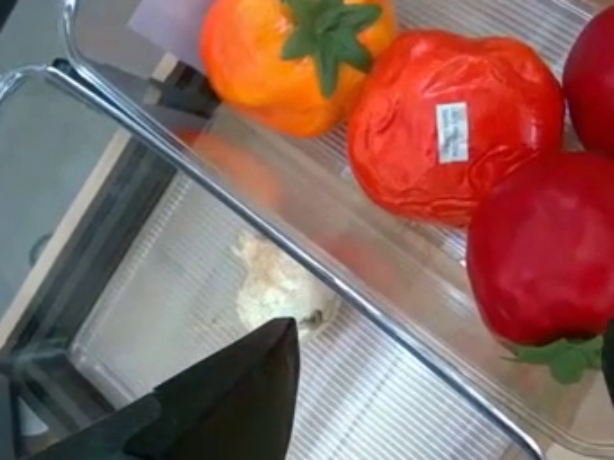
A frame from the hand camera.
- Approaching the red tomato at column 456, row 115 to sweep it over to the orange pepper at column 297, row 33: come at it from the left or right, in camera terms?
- right
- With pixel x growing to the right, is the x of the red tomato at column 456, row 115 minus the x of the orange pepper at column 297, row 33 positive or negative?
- positive
